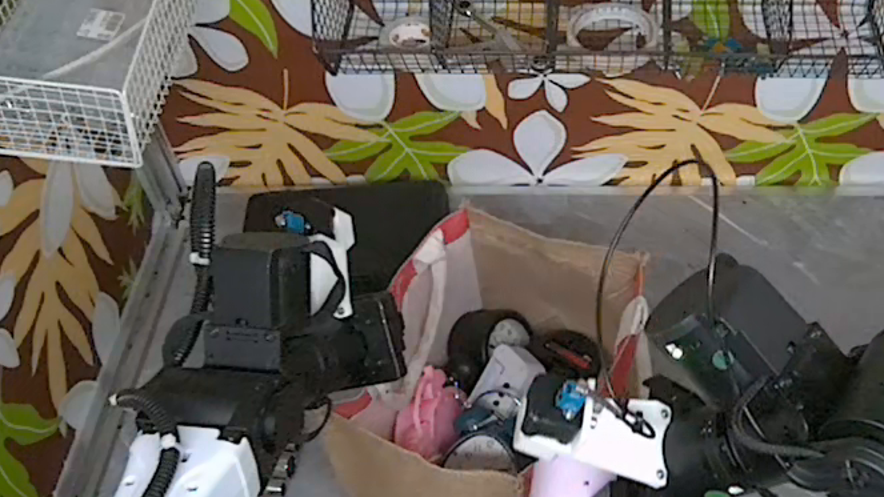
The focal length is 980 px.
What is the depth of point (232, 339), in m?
0.621
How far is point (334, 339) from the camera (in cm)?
70.6
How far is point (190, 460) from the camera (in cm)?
53.6
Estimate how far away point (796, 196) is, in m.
1.236
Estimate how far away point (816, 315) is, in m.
1.120
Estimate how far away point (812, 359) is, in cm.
50.6
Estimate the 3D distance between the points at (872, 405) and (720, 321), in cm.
8.2
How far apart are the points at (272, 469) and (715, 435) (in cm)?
26.9
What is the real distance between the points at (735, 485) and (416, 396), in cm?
40.7
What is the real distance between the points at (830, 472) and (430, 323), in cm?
51.4
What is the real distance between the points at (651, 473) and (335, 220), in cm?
33.8
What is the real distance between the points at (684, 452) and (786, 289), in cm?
61.2
